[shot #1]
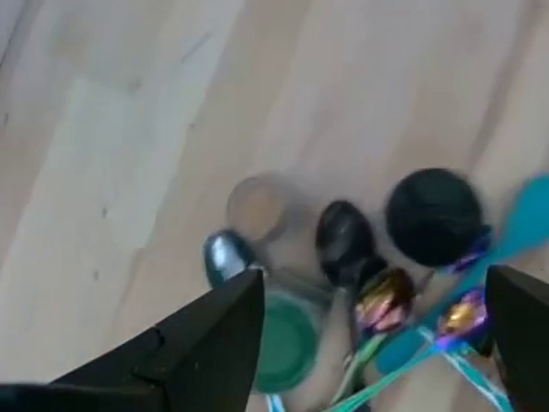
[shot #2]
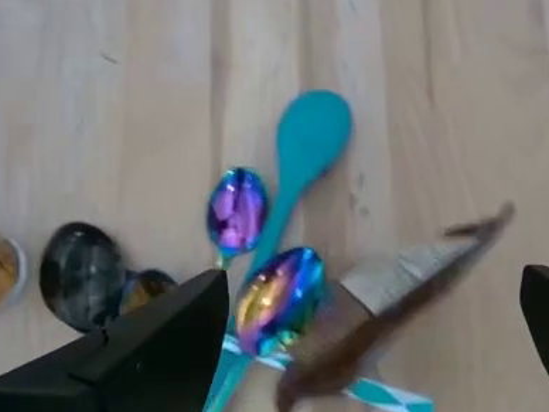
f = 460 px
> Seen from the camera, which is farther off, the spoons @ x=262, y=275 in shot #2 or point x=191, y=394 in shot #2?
spoons @ x=262, y=275 in shot #2
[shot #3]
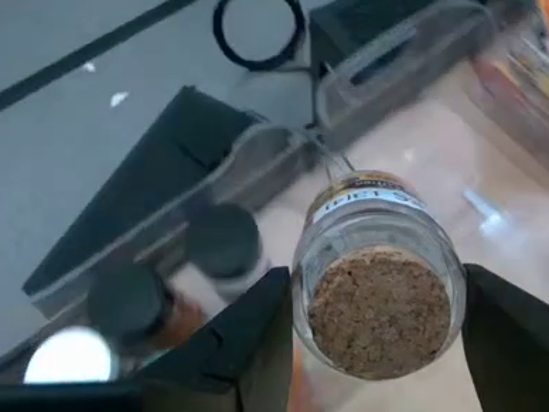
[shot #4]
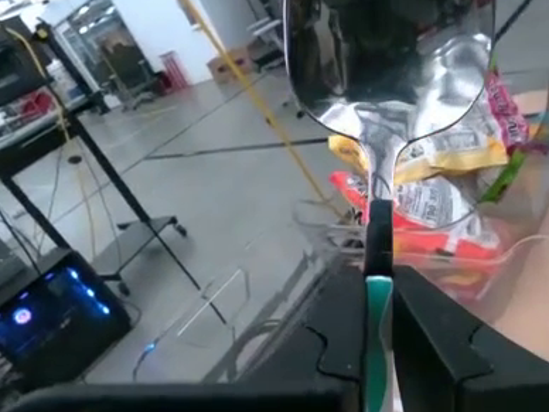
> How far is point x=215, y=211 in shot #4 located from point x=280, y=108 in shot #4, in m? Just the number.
1.712
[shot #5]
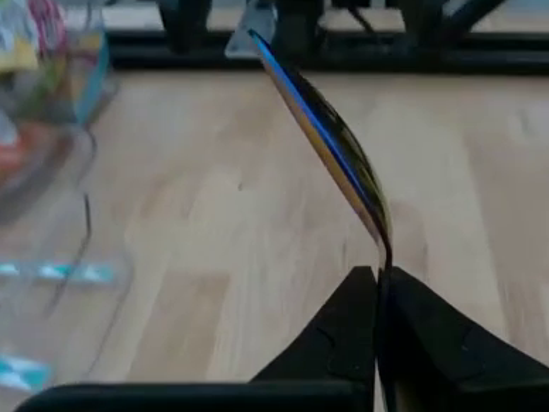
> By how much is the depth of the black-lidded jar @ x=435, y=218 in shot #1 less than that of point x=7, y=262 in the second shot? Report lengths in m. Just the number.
0.031
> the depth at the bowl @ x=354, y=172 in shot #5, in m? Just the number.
0.094
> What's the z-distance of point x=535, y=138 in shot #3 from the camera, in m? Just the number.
0.384
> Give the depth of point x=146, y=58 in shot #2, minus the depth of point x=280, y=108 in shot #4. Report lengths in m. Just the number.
-4.163
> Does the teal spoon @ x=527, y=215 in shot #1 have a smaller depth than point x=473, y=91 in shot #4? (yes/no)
no
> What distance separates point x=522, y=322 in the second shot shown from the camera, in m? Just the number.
0.218
